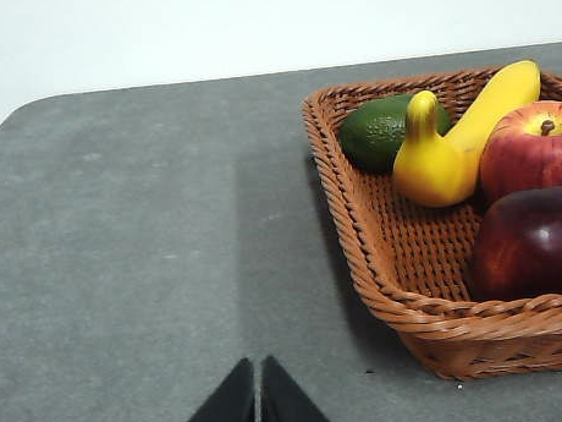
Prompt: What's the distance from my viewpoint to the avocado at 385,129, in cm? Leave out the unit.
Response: 40.5

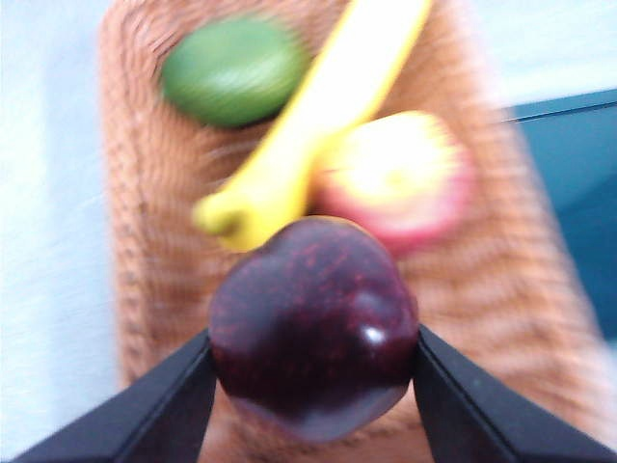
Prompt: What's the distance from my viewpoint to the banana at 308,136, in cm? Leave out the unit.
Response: 22.3

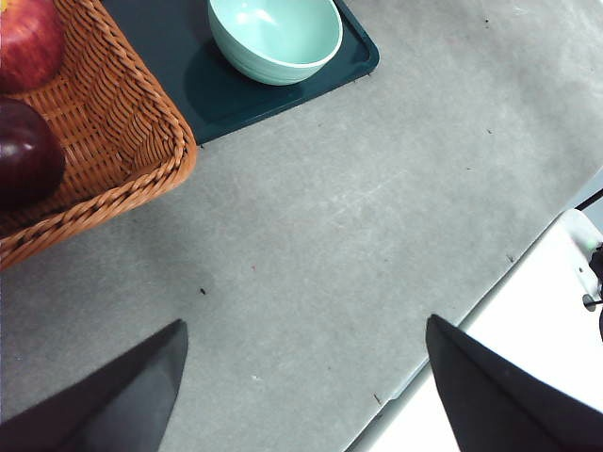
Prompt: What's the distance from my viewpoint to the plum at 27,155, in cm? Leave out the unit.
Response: 24.0

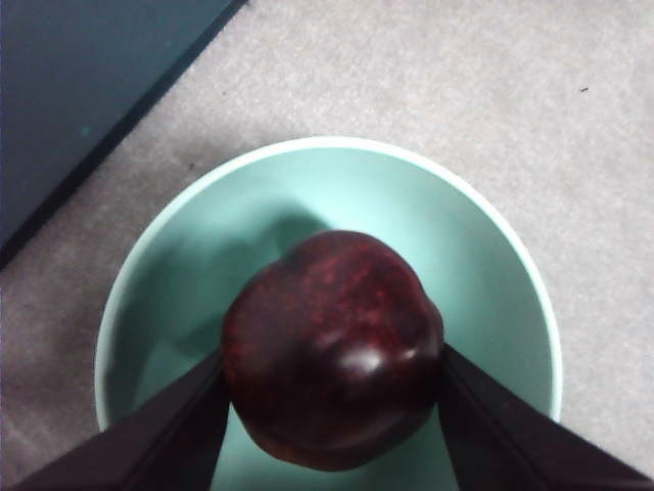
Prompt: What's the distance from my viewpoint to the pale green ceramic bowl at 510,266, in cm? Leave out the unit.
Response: 13.7

